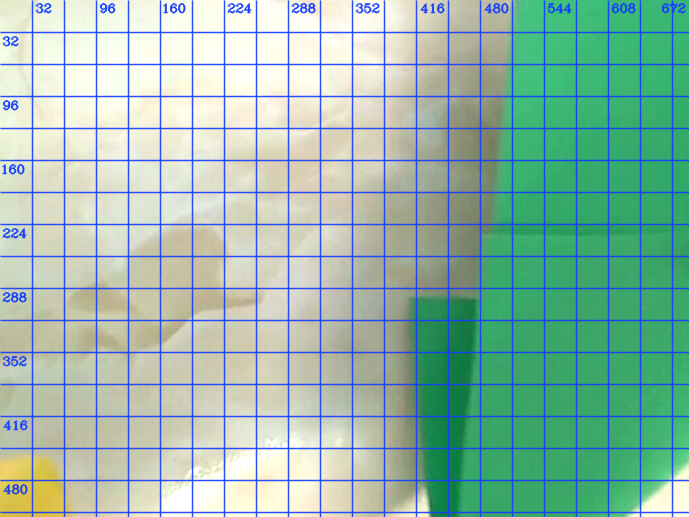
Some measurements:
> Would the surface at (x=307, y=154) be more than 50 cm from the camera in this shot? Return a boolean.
false
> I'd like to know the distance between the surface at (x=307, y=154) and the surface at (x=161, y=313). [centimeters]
They're about 6.2 cm apart.
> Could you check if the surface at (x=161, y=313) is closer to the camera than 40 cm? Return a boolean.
true
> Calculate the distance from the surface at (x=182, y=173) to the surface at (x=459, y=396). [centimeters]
Just about 9.7 cm.
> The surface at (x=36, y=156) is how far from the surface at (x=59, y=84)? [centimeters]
About 2.1 cm, straight-line.
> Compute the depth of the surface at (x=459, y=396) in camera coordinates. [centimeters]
Depth: 20.3 cm.
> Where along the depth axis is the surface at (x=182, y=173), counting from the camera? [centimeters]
I'd say 20.8 cm.
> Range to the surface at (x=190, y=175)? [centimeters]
I'd estimate 20.8 cm.
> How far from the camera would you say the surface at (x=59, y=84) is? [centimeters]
It's about 20.5 cm away.
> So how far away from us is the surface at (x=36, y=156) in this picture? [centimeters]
Depth: 19.8 cm.
